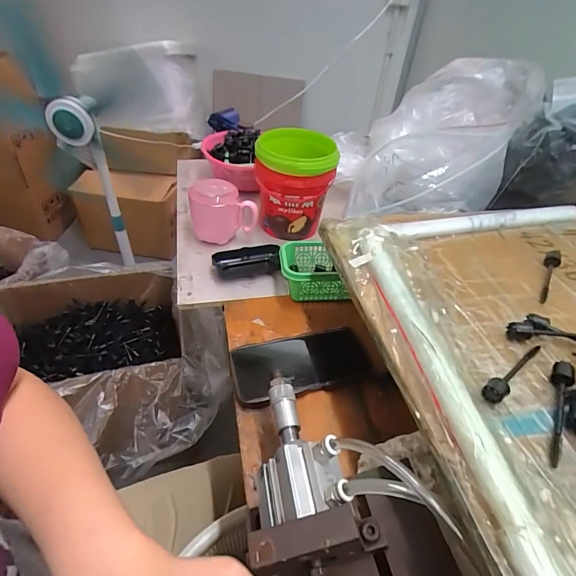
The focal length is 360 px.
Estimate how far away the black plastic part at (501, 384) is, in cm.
28.7
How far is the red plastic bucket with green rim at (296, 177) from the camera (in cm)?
63.3
